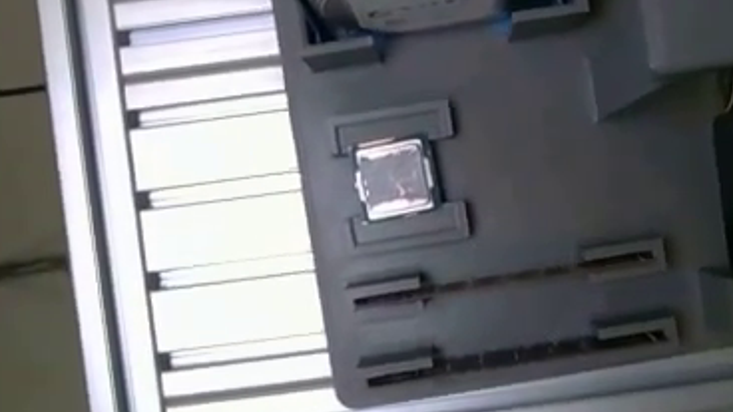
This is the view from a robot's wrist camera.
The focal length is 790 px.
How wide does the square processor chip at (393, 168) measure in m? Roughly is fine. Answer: 0.04
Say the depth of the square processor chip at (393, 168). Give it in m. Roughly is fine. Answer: 0.36
